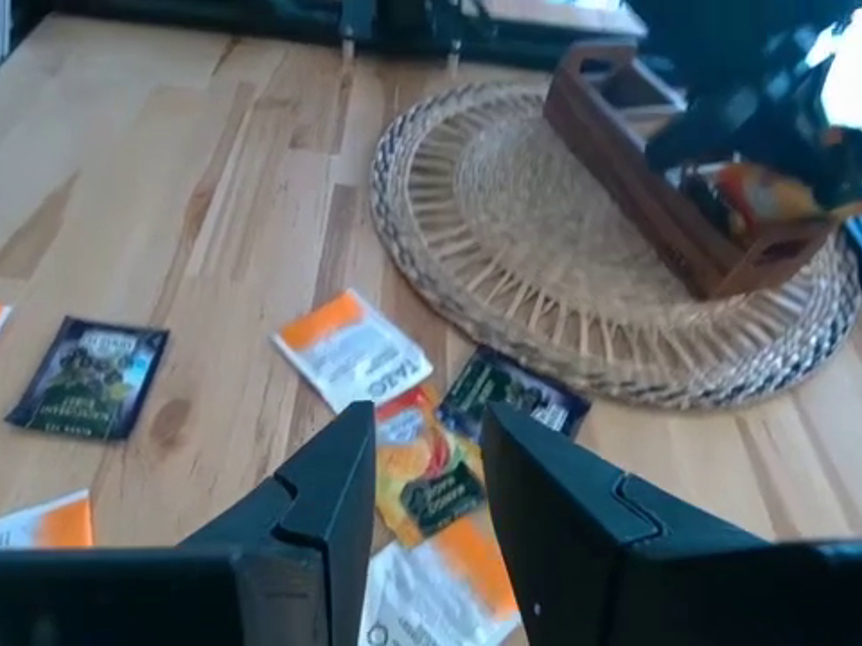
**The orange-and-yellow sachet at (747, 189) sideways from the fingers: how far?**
22 cm right

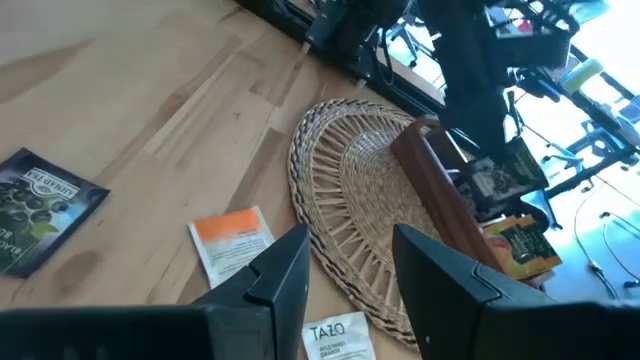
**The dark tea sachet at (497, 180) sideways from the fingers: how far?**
20 cm right

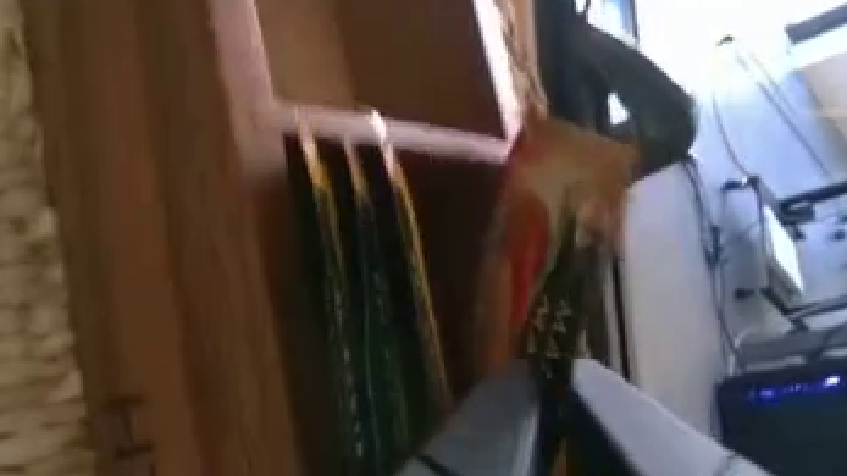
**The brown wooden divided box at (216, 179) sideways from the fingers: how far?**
5 cm left

